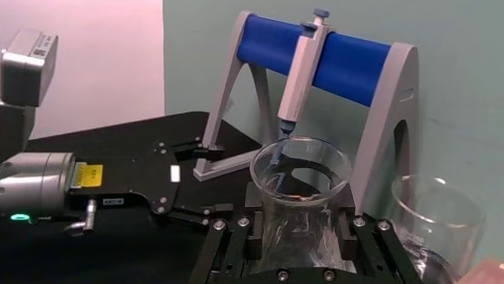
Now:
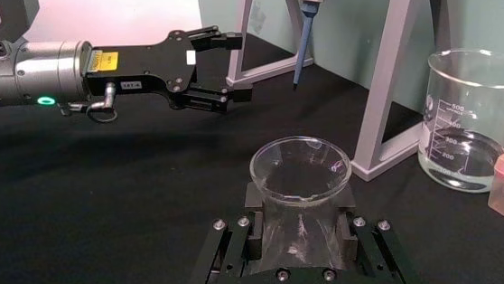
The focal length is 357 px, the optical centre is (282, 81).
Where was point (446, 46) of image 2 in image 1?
[406, 172]
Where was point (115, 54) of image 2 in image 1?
[99, 168]
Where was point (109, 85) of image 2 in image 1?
[91, 202]
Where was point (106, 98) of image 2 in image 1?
[87, 217]
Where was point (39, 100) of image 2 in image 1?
[12, 217]
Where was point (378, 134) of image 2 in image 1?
hidden
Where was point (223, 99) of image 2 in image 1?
[205, 221]
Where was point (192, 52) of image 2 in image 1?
[177, 168]
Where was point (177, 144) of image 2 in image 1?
[143, 249]
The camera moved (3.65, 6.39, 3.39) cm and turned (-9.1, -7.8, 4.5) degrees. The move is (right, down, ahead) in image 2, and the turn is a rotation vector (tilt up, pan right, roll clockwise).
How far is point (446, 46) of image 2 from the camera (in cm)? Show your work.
Match in image 1: (406, 172)
Lens distortion: small
With the camera's turn undone = (406, 172) rotated by (9.1, 7.8, -4.5) degrees = (464, 105)
Parallax in y = 105 − 46 = 59 px
Pixels from centre = 105 − 81 = 24 px
Depth = (focal length × move down − pixels from centre × move ahead) ÷ parallax = (357 × 6.39 − 24 × 3.39) ÷ 59 = (2281.23 − 81.36) ÷ 59 = 2199.87 ÷ 59 = 37.3 cm
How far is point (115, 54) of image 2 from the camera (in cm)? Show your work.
Match in image 1: (99, 168)
Lens distortion: small
With the camera's turn undone = (99, 168) rotated by (9.1, 7.8, -4.5) degrees = (165, 118)
Parallax in y = 118 − 54 = 64 px
Pixels from centre = 118 − 81 = 37 px
Depth = (focal length × move down − pixels from centre × move ahead) ÷ parallax = (357 × 6.39 − 37 × 3.39) ÷ 64 = (2281.23 − 125.43) ÷ 64 = 2155.8 ÷ 64 = 33.7 cm
